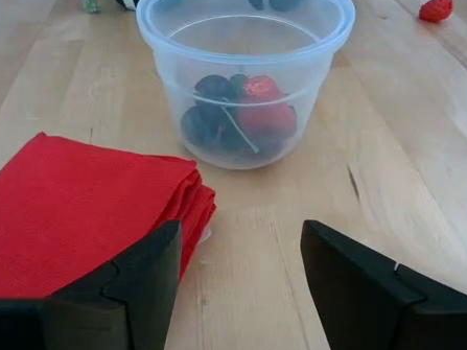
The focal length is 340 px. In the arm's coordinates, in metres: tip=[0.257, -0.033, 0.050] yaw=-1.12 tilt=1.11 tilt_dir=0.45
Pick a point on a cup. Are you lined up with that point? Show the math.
Cup: pixel (243, 71)
Going straight down, the gripper lands at: (236, 312)
Gap right in the image ≈ 0.005 m
Gap up in the image ≈ 0.079 m
Image right, in the arm's axes = (cos(yaw), sin(yaw)) = (cos(-1.12), sin(-1.12)) = (0.436, -0.900)
Image up, in the arm's axes = (-sin(yaw), cos(yaw)) = (0.900, 0.436)
Move = gap right × image right + gap up × image up = 0.005 × (0.436, -0.900) + 0.079 × (0.900, 0.436) = (0.073, 0.030) m
Goal = tip + move = (0.257, -0.033) + (0.073, 0.030) = (0.330, -0.003) m
Length of the move = √(0.073² + 0.030²) = 0.079 m
Lined up (within 0.02 m)? 0.079 ≥ 0.02, so no
